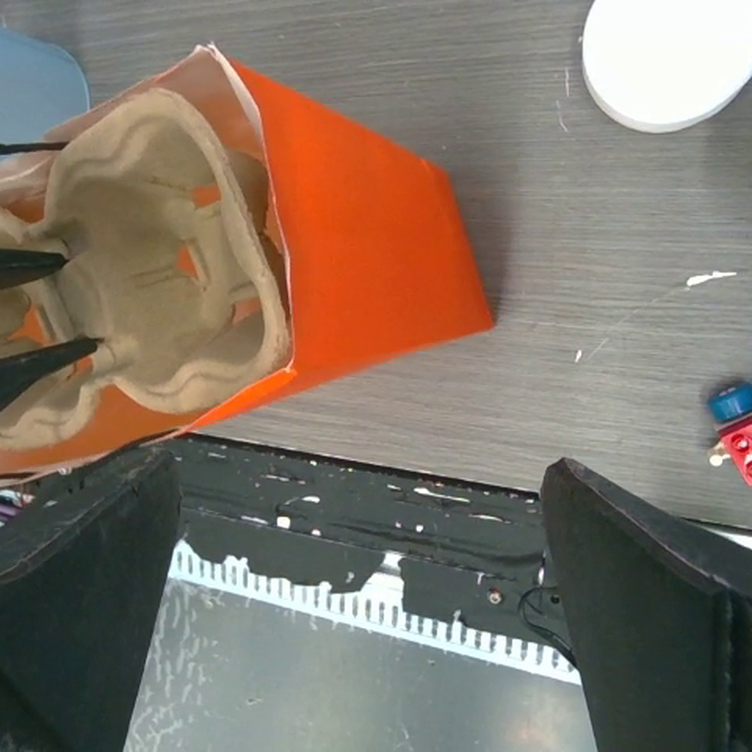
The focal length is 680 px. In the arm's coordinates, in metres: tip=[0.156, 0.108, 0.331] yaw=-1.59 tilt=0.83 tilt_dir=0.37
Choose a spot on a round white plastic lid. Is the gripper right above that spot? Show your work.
Round white plastic lid: pixel (672, 50)
Where the gripper would land: (555, 356)
Error right in the image ≈ 0.064 m
Error up in the image ≈ 0.173 m
Image right, in the arm's axes = (cos(yaw), sin(yaw)) = (cos(-1.59), sin(-1.59)) = (-0.019, -1.000)
Image up, in the arm's axes = (-sin(yaw), cos(yaw)) = (1.000, -0.019)
Move = error right · image right + error up · image up = 0.064 · (-0.019, -1.000) + 0.173 · (1.000, -0.019) = (0.172, -0.067) m
Goal = tip + move = (0.156, 0.108) + (0.172, -0.067) = (0.328, 0.041) m
Distance to move = √(0.172² + (-0.067)²) = 0.185 m
Lined up (within 0.02 m)? 0.185 ≥ 0.02, so no
